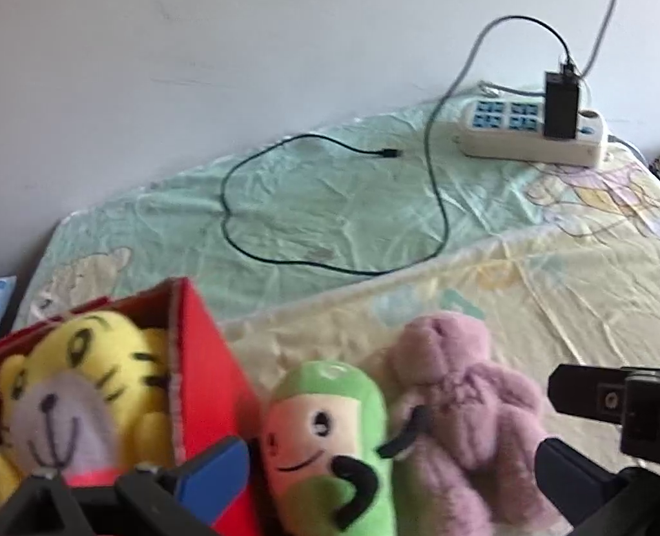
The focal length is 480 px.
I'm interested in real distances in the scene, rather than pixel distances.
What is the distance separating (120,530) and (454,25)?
63.8cm

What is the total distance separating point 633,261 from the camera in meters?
0.35

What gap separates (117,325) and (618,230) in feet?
1.34

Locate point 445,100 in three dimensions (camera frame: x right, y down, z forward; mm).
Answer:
(151, -234, 619)

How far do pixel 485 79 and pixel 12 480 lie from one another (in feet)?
2.22

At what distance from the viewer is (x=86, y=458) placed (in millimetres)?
190

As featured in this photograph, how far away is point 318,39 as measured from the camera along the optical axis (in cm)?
55.8

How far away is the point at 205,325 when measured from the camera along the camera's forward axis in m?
0.27

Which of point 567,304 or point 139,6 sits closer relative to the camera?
point 567,304

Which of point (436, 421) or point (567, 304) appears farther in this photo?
point (567, 304)

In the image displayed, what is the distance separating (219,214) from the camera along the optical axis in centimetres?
53.9

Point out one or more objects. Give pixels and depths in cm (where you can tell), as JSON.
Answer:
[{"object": "yellow tiger plush", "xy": [84, 374], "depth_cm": 20.3}, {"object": "red box", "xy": [201, 361], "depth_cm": 23.7}, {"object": "black cable", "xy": [391, 154]}, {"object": "white power strip", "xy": [530, 135], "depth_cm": 46.8}, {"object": "green plush", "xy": [330, 451], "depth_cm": 22.7}, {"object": "pink bear", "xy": [453, 412], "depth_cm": 25.2}]

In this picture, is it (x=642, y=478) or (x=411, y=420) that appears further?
(x=411, y=420)

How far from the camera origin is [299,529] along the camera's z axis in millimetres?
216

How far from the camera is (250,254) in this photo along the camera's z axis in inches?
17.96

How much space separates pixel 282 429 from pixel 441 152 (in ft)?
1.29

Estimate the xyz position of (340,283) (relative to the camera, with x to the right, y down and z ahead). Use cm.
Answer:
(0.9, 1.3, 41.1)

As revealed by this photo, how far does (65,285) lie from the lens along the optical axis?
0.52 m
